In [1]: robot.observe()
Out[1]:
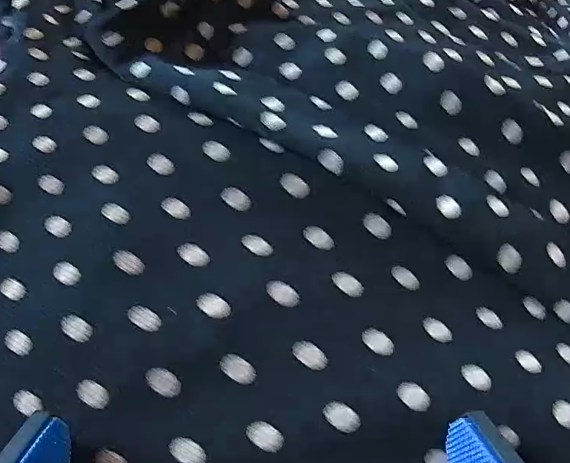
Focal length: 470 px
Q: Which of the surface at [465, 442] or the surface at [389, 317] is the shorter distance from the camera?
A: The surface at [465, 442].
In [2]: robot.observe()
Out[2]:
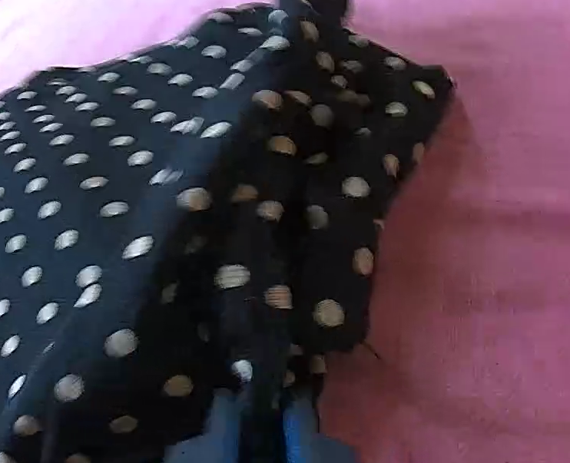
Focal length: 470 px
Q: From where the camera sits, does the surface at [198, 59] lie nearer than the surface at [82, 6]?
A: Yes.
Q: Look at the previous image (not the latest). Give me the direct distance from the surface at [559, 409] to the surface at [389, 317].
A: 58 mm.
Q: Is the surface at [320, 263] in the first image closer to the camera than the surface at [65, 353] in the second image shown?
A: No.
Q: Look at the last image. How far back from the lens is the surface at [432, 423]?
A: 114 mm.
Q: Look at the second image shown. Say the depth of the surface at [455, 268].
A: 140 mm.
